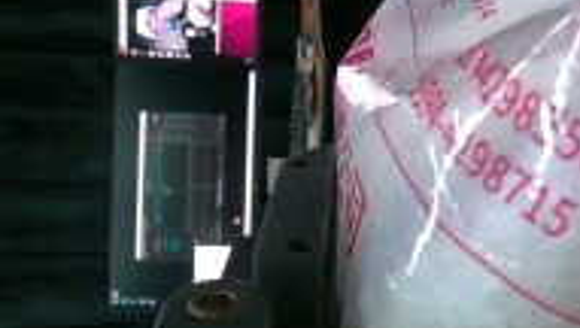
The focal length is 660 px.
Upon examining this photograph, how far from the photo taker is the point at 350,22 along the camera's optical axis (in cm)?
125.7

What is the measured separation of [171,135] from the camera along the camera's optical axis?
6.648ft

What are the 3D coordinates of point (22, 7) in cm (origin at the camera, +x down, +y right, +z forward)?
(-52.9, -89.9, 241.3)

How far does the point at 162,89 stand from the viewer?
2041 millimetres

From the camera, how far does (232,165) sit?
6.598ft

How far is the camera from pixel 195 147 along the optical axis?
6.625 ft

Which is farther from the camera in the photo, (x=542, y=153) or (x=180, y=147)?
(x=180, y=147)

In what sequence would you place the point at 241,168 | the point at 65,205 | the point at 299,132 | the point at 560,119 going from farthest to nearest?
1. the point at 65,205
2. the point at 241,168
3. the point at 299,132
4. the point at 560,119

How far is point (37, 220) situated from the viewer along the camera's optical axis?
2390mm

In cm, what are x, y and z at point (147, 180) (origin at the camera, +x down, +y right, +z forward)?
(5.3, -41.3, 202.1)

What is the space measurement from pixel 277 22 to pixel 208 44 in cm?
22.0

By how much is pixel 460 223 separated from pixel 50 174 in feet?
8.102

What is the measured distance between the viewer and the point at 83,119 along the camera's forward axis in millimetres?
2397

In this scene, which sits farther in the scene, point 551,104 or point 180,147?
point 180,147

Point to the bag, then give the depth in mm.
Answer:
(578, 235), 62 mm

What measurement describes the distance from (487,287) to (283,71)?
2.016 m

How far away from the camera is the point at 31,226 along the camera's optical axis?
238.9 cm

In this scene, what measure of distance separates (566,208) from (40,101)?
8.222 feet
